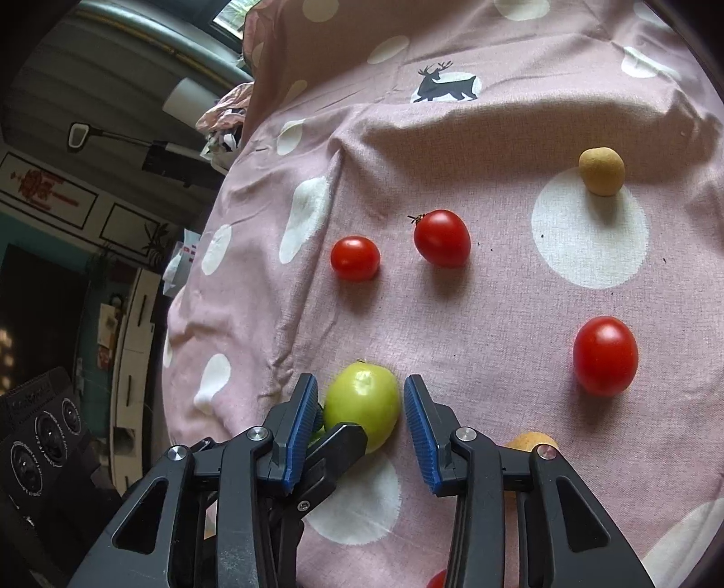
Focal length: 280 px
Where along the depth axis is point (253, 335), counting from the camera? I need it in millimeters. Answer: 217
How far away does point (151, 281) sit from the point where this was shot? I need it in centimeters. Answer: 156.2
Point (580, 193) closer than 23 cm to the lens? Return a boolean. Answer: True
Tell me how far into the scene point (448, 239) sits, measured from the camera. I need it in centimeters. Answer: 12.3
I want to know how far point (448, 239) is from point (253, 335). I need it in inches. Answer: 6.7
